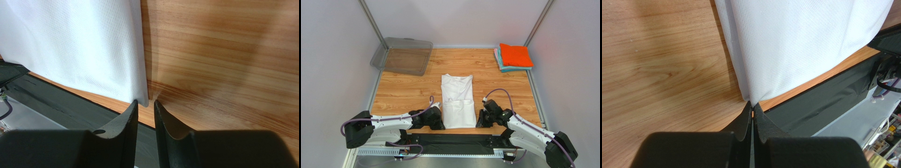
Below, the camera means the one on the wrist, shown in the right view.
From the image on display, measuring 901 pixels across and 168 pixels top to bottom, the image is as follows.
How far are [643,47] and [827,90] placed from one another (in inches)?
9.13

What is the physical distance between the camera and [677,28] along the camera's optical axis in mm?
92

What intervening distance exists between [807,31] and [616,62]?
146mm

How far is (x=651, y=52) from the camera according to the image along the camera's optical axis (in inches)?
3.58

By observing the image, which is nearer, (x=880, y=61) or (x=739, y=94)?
(x=739, y=94)

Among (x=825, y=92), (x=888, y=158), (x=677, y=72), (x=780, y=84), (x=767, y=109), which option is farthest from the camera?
(x=888, y=158)

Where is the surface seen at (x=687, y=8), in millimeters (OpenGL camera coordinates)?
(-39, 46, -89)

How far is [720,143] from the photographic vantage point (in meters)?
0.032

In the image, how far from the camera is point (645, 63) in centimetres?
9.2

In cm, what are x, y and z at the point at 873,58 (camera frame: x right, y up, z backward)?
(21.3, 4.7, -26.6)

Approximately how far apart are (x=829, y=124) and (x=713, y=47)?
0.287 m

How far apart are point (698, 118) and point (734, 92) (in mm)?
39

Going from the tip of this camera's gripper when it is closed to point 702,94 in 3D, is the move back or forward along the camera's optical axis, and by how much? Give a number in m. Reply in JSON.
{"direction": "back", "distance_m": 0.026}

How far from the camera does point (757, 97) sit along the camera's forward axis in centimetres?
14.1

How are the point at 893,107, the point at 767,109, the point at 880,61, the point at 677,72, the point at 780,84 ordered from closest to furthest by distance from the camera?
1. the point at 677,72
2. the point at 780,84
3. the point at 767,109
4. the point at 880,61
5. the point at 893,107

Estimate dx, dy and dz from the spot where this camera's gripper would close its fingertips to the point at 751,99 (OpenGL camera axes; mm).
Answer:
(-1, 6, 9)

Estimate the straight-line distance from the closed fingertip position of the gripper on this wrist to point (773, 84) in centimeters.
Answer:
2.8

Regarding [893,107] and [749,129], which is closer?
[749,129]

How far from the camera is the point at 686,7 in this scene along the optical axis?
3.49 inches

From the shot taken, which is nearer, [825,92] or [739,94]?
[739,94]

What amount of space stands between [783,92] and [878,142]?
4639mm

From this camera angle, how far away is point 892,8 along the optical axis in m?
0.218

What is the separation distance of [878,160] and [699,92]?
4452 millimetres

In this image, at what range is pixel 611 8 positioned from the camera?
0.074m

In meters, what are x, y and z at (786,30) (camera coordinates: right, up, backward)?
(0.028, 0.047, -0.130)

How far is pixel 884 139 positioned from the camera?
365.3 cm

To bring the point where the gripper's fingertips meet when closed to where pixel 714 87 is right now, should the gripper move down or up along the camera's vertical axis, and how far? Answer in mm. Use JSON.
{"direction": "up", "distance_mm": 18}
